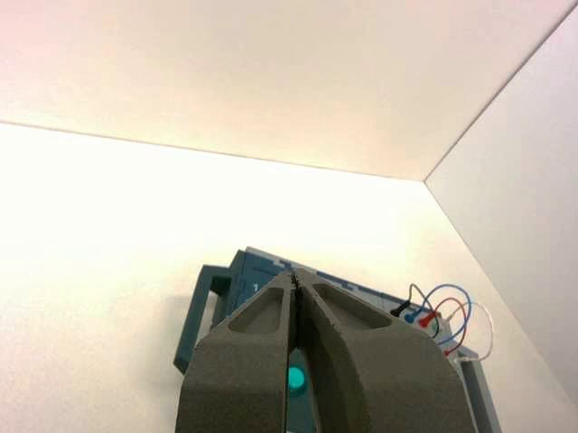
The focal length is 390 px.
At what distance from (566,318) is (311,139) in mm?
557

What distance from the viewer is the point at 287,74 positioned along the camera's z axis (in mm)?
654

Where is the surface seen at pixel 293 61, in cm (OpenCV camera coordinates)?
(0.6, -25.3, 64.0)

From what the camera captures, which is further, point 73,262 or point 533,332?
point 533,332

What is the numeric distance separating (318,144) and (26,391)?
0.624 m

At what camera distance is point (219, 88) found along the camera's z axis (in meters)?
0.636

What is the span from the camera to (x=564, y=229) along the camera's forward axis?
713mm

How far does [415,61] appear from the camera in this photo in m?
0.712

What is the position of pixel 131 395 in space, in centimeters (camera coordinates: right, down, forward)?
(-16.9, 19.3, 40.7)

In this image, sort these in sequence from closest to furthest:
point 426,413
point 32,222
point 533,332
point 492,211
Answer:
point 426,413 → point 32,222 → point 533,332 → point 492,211

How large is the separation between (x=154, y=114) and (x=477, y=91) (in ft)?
2.089

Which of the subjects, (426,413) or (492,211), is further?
(492,211)

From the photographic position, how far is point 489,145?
85.4 cm

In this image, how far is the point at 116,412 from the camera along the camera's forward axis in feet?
1.279

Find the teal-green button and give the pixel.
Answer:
[295,380]

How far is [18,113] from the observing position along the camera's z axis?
0.566 meters

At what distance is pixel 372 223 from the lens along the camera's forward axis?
0.800 m

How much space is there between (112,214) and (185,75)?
241 millimetres
